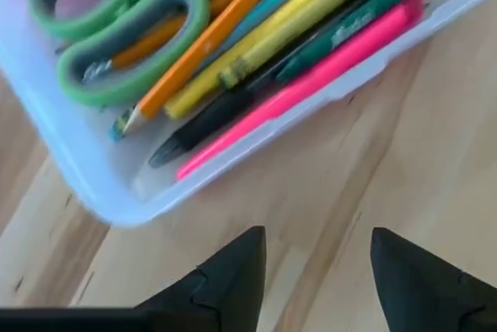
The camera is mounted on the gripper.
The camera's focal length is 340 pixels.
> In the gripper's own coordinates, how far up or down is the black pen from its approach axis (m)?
Up by 0.045 metres
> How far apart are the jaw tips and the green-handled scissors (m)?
Roughly 0.134 metres
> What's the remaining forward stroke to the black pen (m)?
Roughly 0.064 metres
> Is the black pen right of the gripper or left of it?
Left
